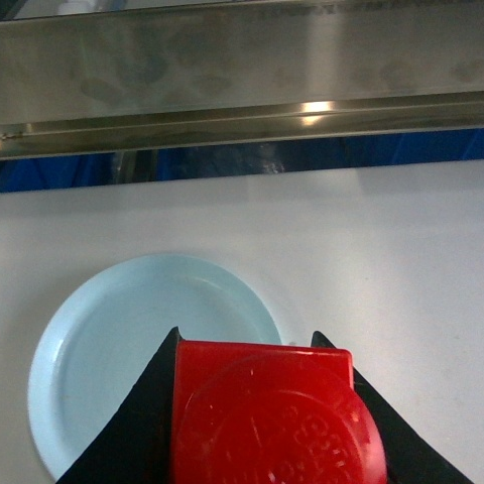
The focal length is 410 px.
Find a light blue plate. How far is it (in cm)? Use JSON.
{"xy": [107, 330], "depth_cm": 32.0}
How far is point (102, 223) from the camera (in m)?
0.384
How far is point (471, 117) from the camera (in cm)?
30.9
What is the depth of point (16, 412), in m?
0.293
